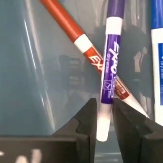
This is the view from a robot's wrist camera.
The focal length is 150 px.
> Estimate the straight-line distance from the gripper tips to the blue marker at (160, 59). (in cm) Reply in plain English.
Distance is 5.5 cm.
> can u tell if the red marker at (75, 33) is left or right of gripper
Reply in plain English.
Confirmed: left.
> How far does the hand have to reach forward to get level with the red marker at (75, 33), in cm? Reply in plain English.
Approx. 2.0 cm.
